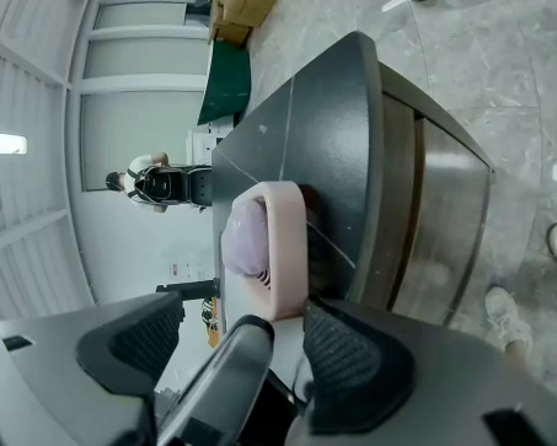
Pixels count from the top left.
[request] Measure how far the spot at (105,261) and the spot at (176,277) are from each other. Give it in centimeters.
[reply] 131.9 cm
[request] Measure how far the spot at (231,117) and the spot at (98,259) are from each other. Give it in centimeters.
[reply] 322.0 cm
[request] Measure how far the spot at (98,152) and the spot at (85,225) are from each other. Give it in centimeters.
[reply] 119.2 cm
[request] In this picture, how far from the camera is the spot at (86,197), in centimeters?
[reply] 189.2 cm
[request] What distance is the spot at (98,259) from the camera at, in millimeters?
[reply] 2168 mm
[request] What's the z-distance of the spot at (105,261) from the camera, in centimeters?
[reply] 222.5 cm
